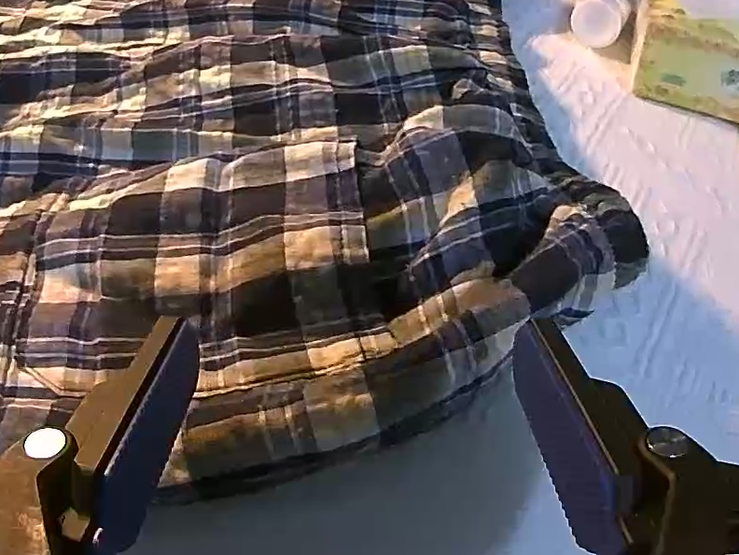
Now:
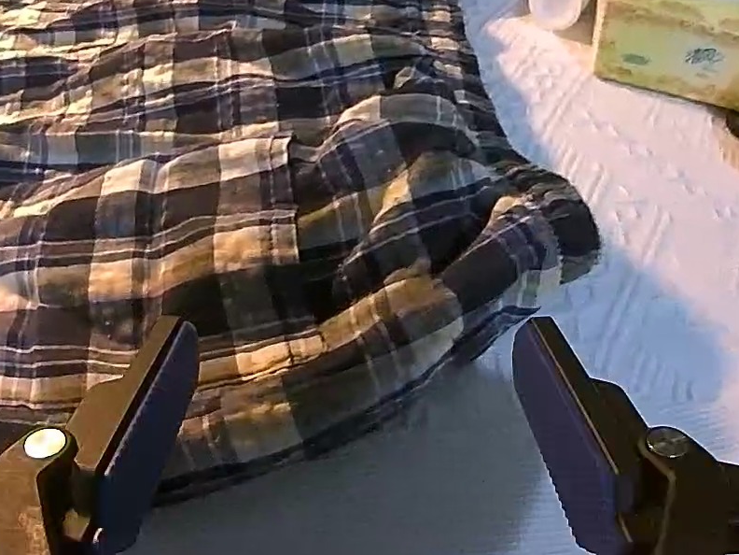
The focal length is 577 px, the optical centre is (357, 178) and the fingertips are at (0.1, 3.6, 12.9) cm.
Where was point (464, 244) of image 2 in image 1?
[527, 249]
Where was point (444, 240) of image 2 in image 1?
[505, 245]
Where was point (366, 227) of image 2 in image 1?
[432, 230]
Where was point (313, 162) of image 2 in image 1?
[379, 166]
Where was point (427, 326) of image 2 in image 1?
[499, 323]
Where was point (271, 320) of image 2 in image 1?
[341, 317]
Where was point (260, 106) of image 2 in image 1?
[319, 111]
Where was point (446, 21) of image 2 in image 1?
[493, 36]
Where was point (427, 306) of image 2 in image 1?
[498, 305]
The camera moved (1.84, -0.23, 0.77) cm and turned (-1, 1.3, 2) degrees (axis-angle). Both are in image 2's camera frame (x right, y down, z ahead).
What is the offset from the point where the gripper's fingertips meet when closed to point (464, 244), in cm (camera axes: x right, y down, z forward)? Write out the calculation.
Same point in image 1: (527, 249)
Lens distortion: too large to triangulate
Estimated depth ≈ 17.9 cm
Right of the camera = (x - centre x) · depth / focal length = (464 - 357) · 17.9 / 577 = 3.3 cm
Down from the camera = (y - centre y) · depth / focal length = (244 - 178) · 17.9 / 577 = 2.0 cm
From the fingertips = (right, down, depth) - fingertips = (3.3, 2.0, 17.9) - (0.1, 3.6, 12.9) = (3.2, -1.6, 5.0) cm
Would closing now pinch that exact spot? no
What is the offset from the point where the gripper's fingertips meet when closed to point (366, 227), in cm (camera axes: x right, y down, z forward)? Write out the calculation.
Same point in image 1: (432, 230)
Lens distortion: small
With the camera's turn undone = (432, 230) rotated by (1, -1.3, -2) degrees = (420, 217)
Parallax in x = 420 - 366 = 54 px
Pixels from centre = 420 - 357 = 63 px
Depth = (focal length · move right - pixels from centre · move ahead) / parallax = (577 · 1.84 - 63 · 0.77) / 54 = (1061.68 - 48.51) / 54 = 1013.17 / 54 = 18.8 cm
Right of the camera = (x - centre x) · depth / focal length = (366 - 357) · 18.8 / 577 = 0.3 cm
Down from the camera = (y - centre y) · depth / focal length = (227 - 178) · 18.8 / 577 = 1.6 cm
From the fingertips = (right, down, depth) - fingertips = (0.3, 1.6, 18.8) - (0.1, 3.6, 12.9) = (0.2, -2.0, 5.9) cm
Would closing now pinch that exact spot? no
